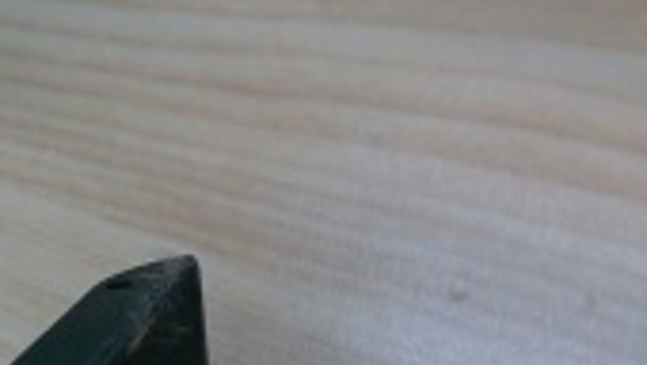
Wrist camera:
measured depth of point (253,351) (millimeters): 123
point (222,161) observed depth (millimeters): 145
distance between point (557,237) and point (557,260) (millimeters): 4
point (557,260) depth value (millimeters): 126
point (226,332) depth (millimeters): 125
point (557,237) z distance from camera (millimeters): 128
